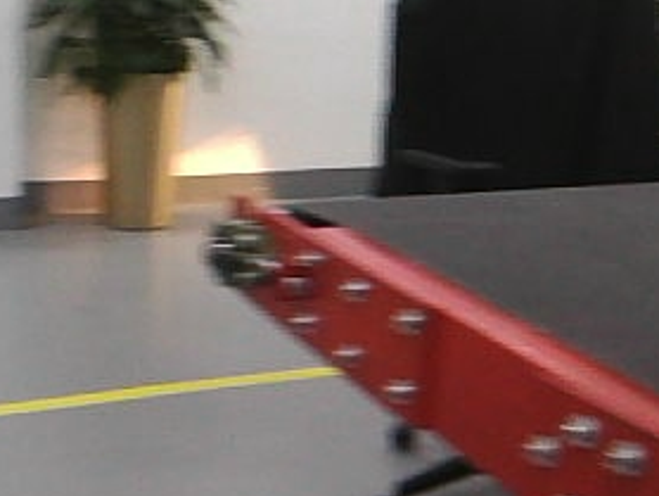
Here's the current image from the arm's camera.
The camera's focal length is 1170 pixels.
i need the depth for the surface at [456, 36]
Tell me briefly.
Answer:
Roughly 225cm from the viewpoint.
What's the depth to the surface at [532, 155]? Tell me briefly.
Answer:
Looks like 228cm.
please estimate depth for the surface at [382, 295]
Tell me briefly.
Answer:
Maybe 83cm.
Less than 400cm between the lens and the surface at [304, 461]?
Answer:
yes
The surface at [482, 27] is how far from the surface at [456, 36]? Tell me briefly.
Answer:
5cm
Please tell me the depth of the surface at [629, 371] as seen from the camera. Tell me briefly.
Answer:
About 72cm from the camera.
